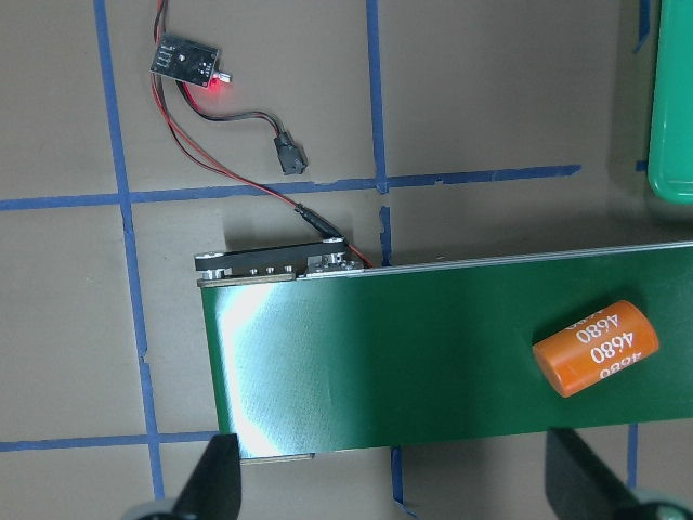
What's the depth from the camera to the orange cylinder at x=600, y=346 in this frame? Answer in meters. 0.404
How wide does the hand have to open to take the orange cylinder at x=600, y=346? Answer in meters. 0.049
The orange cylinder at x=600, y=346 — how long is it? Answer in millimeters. 93
